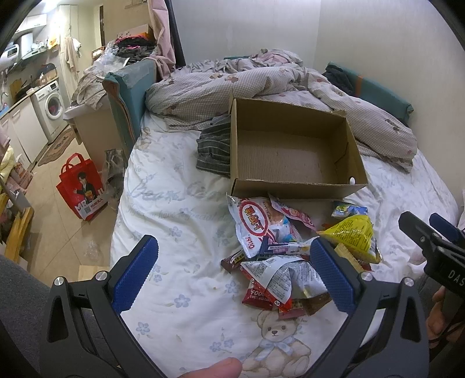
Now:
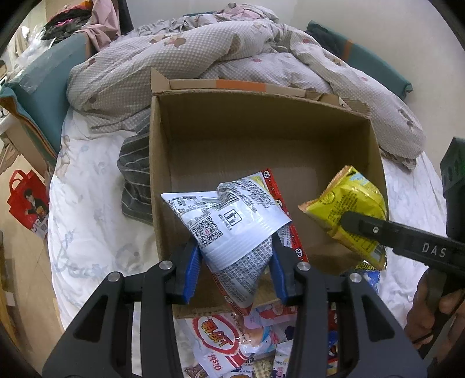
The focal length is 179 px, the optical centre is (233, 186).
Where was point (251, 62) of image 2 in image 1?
[278, 97]
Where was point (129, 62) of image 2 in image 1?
[201, 88]
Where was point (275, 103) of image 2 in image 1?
[286, 108]
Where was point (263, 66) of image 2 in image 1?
[286, 99]
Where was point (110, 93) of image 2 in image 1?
[188, 104]
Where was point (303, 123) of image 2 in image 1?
[304, 122]
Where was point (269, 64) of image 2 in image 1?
[291, 97]
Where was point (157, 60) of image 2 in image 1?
[221, 89]
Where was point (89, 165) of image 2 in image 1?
[170, 144]
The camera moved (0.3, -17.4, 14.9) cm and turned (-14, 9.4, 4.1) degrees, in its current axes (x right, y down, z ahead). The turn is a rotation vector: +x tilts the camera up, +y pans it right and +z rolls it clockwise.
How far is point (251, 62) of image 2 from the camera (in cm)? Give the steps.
Match in image 1: (278, 97)
Lens distortion: too large to triangulate
Depth ≈ 37.5 cm
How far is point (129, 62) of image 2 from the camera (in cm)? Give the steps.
Match in image 1: (201, 88)
Lens distortion: too large to triangulate
Depth ≈ 25.1 cm
